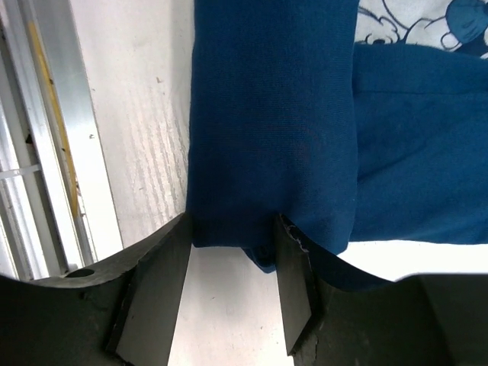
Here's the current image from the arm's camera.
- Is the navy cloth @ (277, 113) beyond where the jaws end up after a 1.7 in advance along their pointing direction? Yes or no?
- no
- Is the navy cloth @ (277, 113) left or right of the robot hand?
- right
